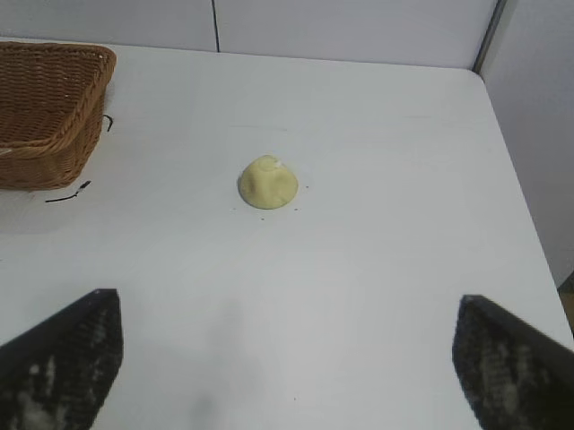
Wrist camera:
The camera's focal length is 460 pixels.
| grip width for the pastry at pixel [266, 182] (inches) | 2 |
| the pastry at pixel [266, 182] camera depth (inches) | 18 |
